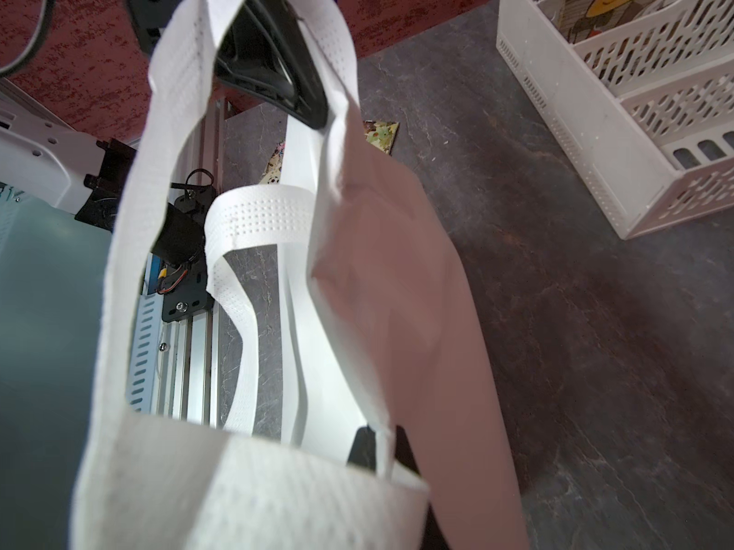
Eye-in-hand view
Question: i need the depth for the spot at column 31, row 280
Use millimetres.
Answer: ~536 millimetres

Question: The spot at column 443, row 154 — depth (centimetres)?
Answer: ~39.4 centimetres

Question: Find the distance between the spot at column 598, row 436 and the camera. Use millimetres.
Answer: ~245 millimetres

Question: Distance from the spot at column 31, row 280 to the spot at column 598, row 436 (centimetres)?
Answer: ~80.9 centimetres

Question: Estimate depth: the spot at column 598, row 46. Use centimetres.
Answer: ~29.4 centimetres

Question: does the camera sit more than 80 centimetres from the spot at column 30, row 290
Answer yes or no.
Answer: no

